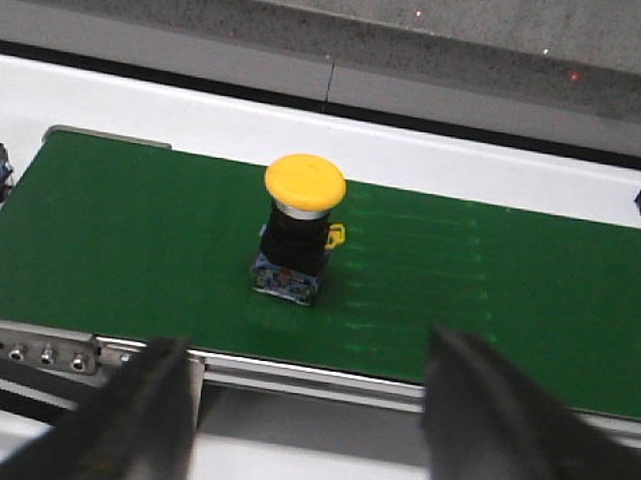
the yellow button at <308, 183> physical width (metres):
0.037
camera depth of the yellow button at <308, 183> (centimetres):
30.5
